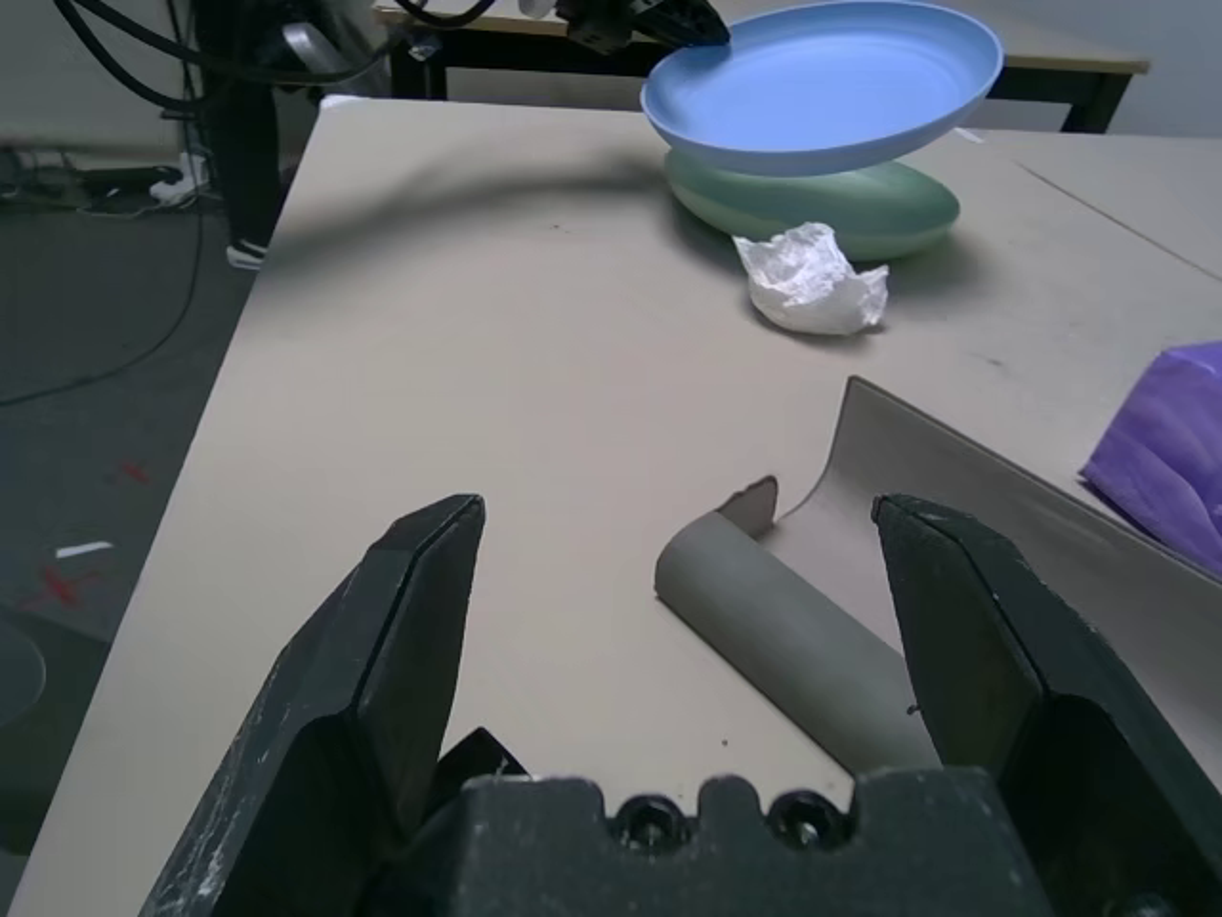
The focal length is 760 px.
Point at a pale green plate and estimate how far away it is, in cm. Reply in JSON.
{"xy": [888, 211], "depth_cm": 45.8}
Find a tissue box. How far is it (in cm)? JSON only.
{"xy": [1156, 463], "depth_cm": 27.1}
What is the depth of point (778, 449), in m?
0.305
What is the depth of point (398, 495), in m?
0.263
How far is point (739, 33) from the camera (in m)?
0.493
